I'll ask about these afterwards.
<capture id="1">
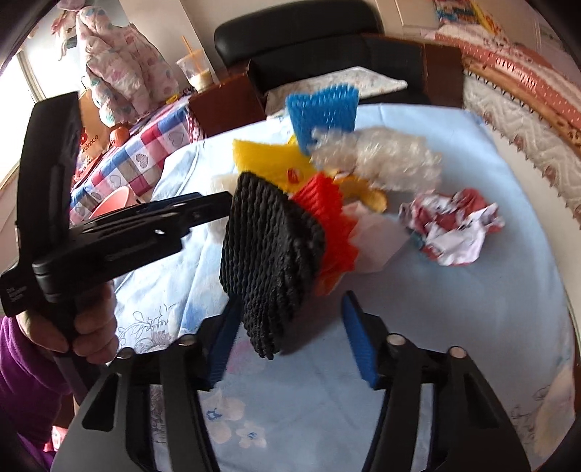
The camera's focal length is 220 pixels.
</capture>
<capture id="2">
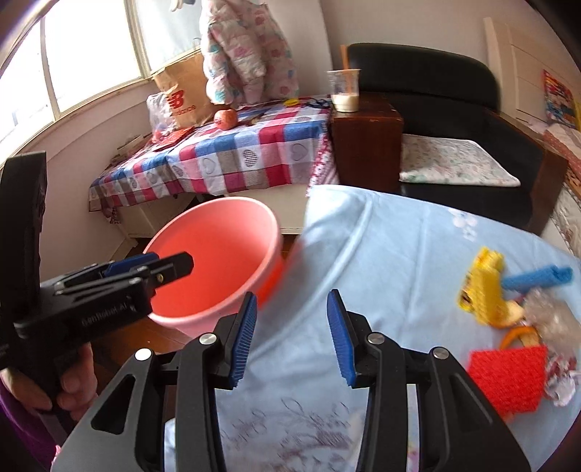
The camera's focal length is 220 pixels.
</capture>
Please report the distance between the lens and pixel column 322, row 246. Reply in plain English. It's 282 mm away.
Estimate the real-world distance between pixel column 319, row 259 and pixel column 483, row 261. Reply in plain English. Roughly 212 mm.
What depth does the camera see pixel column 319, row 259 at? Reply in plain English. About 270 mm.
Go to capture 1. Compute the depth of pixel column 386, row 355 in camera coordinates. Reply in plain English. Pixel column 386, row 355 sits about 69 mm away.
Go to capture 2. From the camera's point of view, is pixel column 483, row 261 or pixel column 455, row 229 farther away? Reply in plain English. Pixel column 455, row 229 is farther.
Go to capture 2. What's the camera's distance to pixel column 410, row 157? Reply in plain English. It's 603 mm away.
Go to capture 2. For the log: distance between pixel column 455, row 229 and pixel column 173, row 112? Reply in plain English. It's about 1148 mm.
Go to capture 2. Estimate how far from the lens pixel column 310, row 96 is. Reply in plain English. Close to 883 mm.
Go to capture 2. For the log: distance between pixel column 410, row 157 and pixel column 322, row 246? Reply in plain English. I'd say 538 mm.
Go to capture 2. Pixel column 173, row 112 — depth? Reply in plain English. That's 837 mm.
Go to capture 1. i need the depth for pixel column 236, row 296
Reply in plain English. Approximately 113 mm.
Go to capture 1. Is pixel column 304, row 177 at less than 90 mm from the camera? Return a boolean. False
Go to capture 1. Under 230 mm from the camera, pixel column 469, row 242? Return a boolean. True
